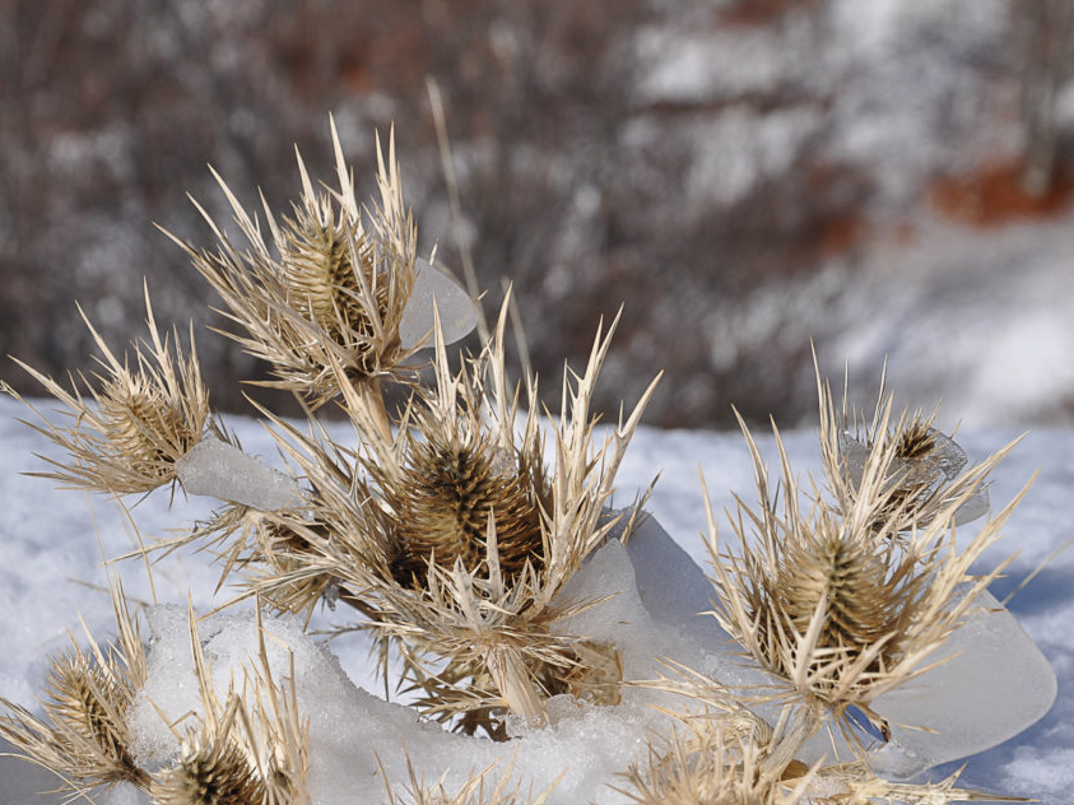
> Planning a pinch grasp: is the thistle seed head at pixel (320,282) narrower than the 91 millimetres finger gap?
yes
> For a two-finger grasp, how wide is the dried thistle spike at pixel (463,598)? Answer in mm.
78 millimetres
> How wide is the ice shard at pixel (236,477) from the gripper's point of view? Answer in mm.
11 millimetres
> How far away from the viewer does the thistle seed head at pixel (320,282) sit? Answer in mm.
327 millimetres
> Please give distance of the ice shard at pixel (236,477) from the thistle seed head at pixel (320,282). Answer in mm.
46 millimetres
